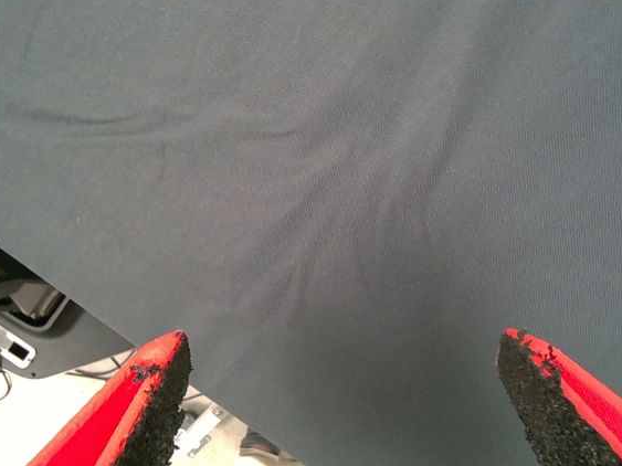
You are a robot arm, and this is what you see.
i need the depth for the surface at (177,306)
around 21.7 cm
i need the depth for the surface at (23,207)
around 20.8 cm
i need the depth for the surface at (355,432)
around 23.0 cm
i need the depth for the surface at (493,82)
around 18.6 cm
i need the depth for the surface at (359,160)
around 19.7 cm
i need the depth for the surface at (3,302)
around 68.9 cm
